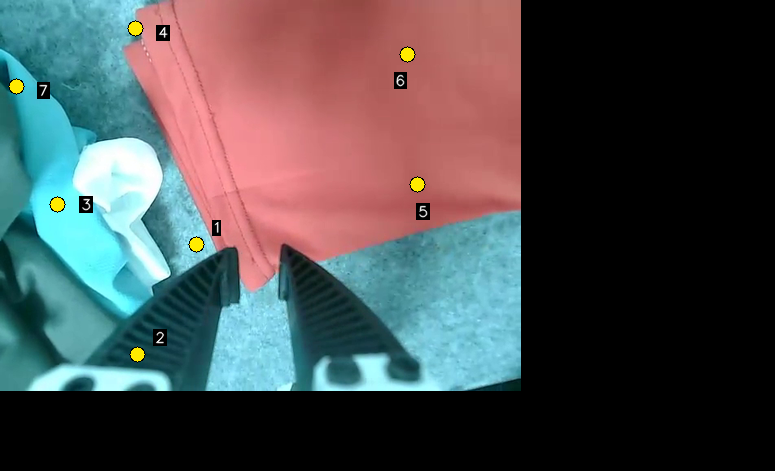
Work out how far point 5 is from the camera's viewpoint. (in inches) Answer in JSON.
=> {"answer_in": 7.6}
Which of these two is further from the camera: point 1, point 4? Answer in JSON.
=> {"answer": "point 1"}
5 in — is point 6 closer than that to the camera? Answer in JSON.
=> {"answer": false}
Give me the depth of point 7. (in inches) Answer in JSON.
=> {"answer_in": 6.0}
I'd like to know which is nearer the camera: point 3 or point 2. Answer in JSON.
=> {"answer": "point 2"}
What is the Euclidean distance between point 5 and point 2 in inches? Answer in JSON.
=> {"answer_in": 6.3}
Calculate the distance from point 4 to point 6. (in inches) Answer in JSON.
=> {"answer_in": 5.3}
